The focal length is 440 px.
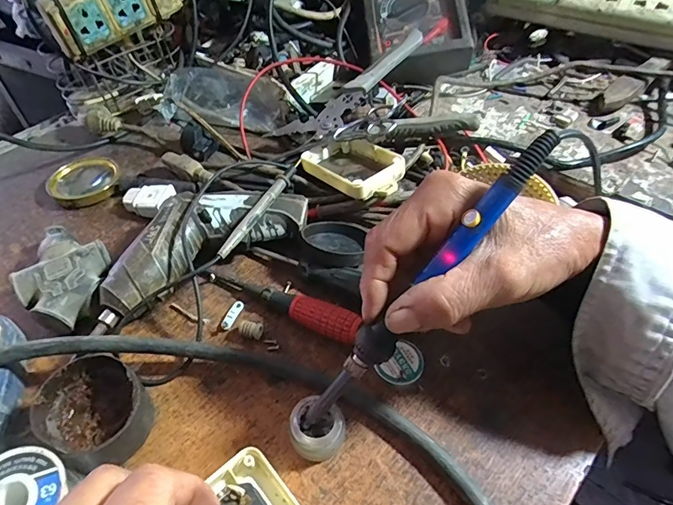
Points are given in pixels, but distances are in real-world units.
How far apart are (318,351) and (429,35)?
1.240ft

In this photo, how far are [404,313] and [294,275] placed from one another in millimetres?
147

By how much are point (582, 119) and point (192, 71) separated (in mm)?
414

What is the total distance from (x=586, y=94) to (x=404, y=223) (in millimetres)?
371

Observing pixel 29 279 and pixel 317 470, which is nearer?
pixel 317 470

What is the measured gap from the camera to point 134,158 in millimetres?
462

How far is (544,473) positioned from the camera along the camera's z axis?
0.871 feet

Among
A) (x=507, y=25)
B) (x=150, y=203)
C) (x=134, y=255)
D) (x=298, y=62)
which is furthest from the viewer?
(x=507, y=25)

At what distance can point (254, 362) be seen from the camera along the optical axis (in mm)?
295

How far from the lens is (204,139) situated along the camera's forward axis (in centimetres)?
44.7

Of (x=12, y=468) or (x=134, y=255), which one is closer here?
(x=12, y=468)

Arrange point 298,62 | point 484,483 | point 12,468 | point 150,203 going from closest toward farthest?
point 12,468, point 484,483, point 150,203, point 298,62

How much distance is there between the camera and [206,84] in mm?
498

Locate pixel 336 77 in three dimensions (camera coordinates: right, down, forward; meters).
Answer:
(0.000, -0.207, 0.518)

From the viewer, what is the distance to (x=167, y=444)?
0.889ft

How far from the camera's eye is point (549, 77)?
0.506 meters

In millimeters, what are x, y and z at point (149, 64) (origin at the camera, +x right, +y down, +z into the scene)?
(-250, -251, 572)

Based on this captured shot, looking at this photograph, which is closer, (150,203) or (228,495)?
(228,495)

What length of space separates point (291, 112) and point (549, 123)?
0.267m

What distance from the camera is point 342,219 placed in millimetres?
397

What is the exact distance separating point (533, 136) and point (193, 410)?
39.5 cm

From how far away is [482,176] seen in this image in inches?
14.76

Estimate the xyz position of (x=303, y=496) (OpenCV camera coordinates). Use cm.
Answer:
(-1.9, 14.2, 25.4)
